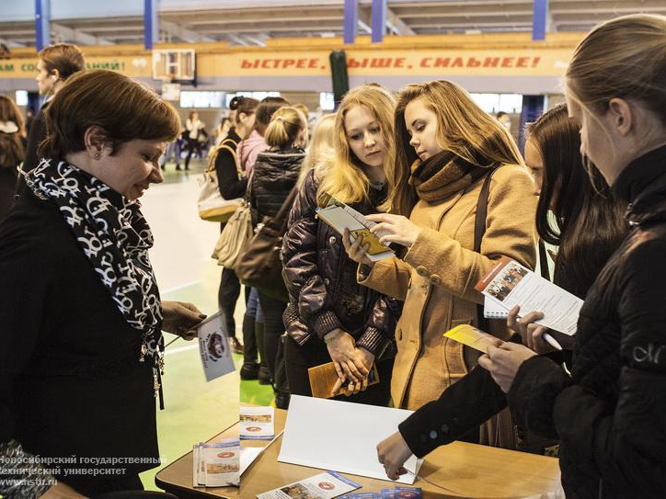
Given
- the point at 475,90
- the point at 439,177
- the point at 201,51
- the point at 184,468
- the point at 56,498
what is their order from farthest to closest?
1. the point at 201,51
2. the point at 475,90
3. the point at 439,177
4. the point at 184,468
5. the point at 56,498

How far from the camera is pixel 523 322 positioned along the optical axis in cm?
138

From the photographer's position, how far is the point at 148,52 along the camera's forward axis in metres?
15.4

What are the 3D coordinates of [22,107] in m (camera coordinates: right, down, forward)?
(-8.66, -3.98, 19.03)

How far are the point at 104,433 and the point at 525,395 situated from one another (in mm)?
861

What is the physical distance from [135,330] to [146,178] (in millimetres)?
339

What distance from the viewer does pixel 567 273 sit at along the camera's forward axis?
157 cm

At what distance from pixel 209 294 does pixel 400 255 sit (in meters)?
4.64

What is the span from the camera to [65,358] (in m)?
1.36

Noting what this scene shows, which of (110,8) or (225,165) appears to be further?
(110,8)

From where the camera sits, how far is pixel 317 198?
98.7 inches

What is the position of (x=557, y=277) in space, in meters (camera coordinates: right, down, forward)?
(0.54, 0.07, 1.62)

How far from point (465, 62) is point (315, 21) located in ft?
31.1

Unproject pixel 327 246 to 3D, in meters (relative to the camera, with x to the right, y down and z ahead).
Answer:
(-0.02, -0.01, 2.58)

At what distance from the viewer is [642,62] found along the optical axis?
1.01 m

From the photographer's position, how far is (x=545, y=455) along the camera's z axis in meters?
1.95

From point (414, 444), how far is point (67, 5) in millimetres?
20730

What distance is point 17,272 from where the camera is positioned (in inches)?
49.3

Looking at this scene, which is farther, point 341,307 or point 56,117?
point 341,307

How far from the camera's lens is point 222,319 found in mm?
1557

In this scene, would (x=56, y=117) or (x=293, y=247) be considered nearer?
(x=56, y=117)

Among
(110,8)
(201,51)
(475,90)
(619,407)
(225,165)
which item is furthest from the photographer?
(110,8)

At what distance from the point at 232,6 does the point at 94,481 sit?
1740 cm
